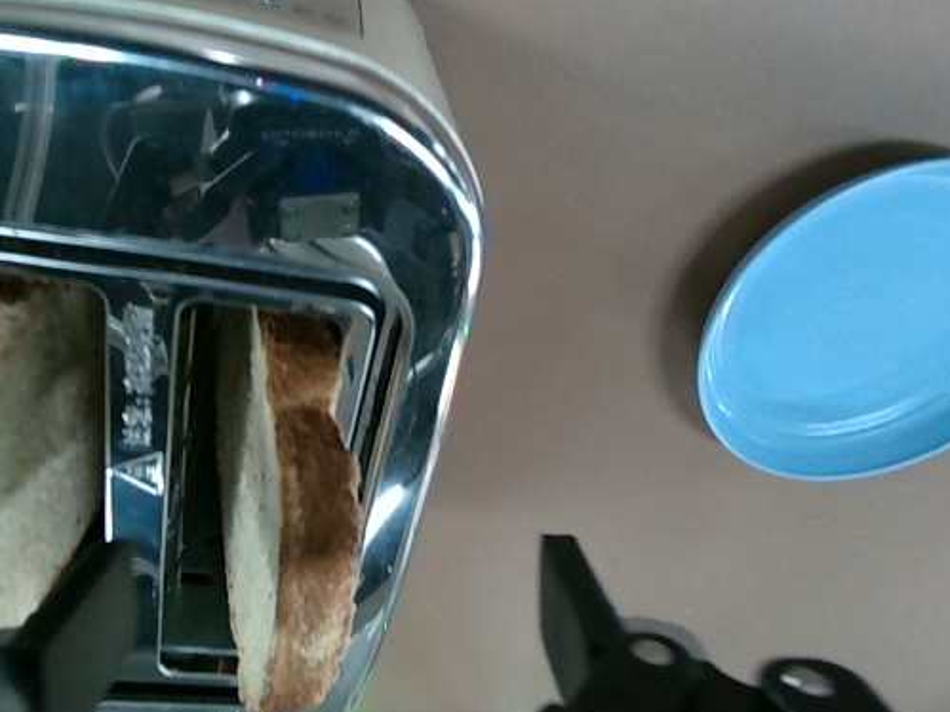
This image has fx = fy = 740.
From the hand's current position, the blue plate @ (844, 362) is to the right.
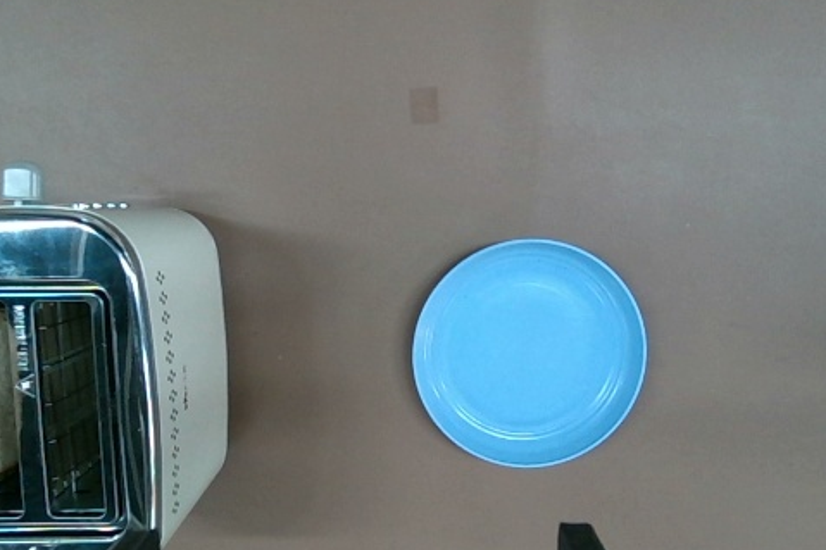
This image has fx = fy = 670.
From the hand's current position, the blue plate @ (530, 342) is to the right.
